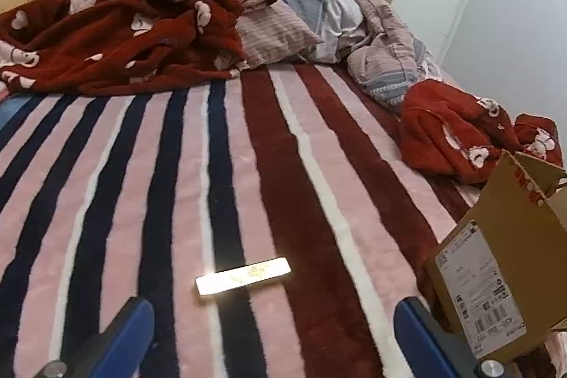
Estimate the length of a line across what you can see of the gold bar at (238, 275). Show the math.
True size: about 8.9 cm
Endpoints: (196, 287), (288, 263)
Apparent size = sqrt((288 - 196)^2 + (287 - 263)^2) = 95 px
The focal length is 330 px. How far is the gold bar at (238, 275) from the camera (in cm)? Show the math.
Depth = focal length * true size / apparent size = 330 * 8.9 / 95 = 30.9 cm
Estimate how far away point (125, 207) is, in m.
0.342
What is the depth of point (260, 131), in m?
0.535
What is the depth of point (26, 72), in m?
0.456
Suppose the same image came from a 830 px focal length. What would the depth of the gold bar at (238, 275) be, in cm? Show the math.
Depth = focal length * true size / apparent size = 830 * 8.9 / 95 = 77.8 cm
